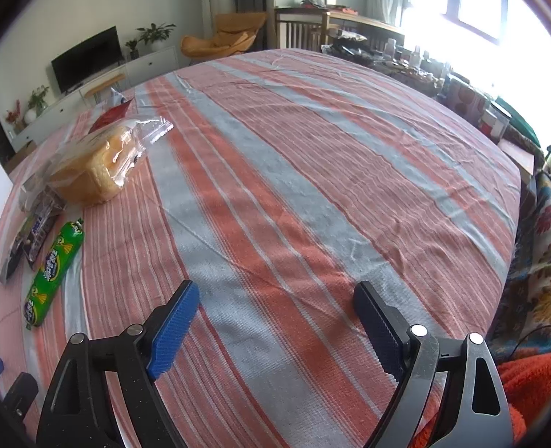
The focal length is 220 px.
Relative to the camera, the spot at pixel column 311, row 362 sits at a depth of 3.7 inches.
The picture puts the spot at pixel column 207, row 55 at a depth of 53.9 inches.
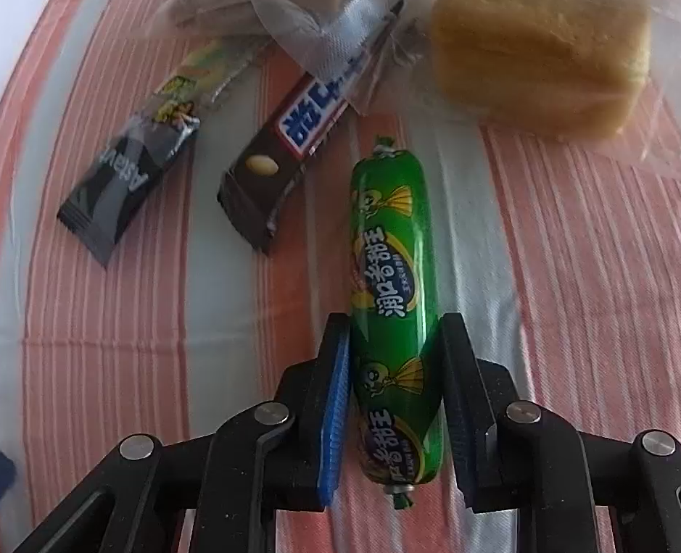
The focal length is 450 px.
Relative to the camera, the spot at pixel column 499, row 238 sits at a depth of 5.3 inches.
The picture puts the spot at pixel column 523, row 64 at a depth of 4.4 inches.
